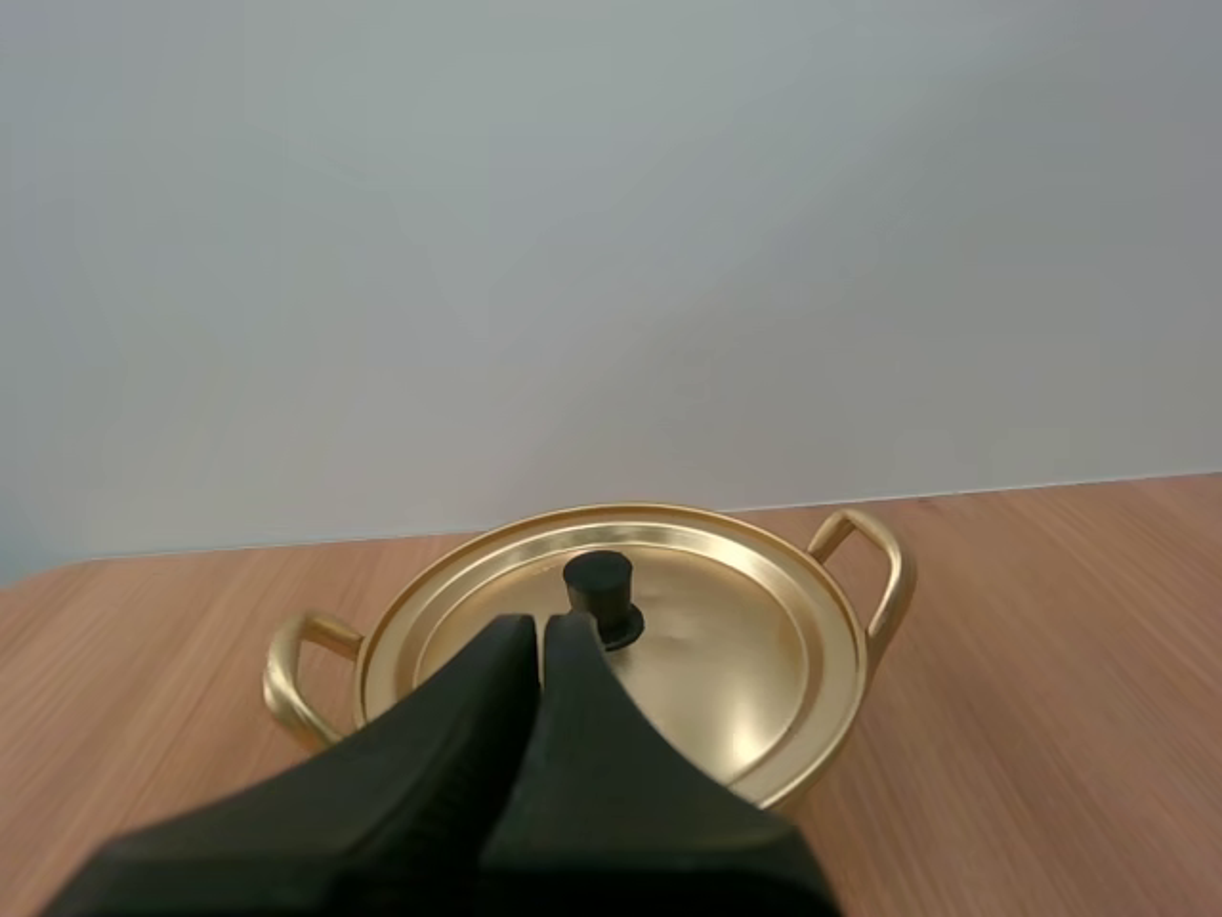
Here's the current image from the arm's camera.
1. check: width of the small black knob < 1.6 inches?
yep
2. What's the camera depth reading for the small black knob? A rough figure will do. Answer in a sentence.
The small black knob sits 9 inches from the camera.
